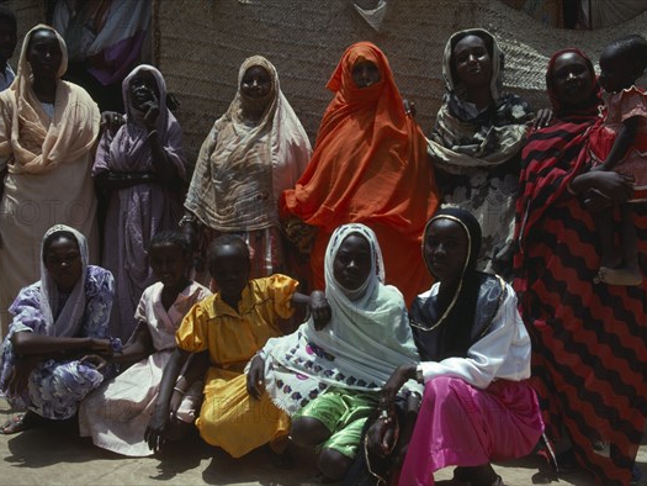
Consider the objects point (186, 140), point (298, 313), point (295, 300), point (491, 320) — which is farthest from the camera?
point (186, 140)

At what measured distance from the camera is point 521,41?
14.9 feet

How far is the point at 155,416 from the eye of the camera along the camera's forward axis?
11.4ft

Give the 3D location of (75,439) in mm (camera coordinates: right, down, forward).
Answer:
(-1252, 994, 3828)

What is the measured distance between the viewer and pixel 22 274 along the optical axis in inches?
182

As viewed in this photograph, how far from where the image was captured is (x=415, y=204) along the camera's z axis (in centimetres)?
412

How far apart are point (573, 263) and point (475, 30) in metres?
1.46

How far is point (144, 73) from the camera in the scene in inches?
180

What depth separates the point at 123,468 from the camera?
3488mm

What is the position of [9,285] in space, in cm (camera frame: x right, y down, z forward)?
(-192, 26, 464)

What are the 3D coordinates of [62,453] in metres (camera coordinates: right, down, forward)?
(-1.26, 1.01, 3.64)

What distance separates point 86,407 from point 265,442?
0.95m

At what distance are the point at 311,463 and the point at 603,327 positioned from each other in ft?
4.96

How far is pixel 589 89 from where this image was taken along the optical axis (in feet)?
12.3

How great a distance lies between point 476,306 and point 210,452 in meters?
1.51

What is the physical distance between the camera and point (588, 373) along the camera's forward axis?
3.52m

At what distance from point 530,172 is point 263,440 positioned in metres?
1.83

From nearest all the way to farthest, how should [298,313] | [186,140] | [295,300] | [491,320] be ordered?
[491,320], [295,300], [298,313], [186,140]

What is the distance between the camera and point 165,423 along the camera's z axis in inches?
137

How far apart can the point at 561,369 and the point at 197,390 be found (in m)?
1.75

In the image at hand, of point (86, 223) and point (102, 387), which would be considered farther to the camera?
point (86, 223)

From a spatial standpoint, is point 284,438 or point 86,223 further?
point 86,223
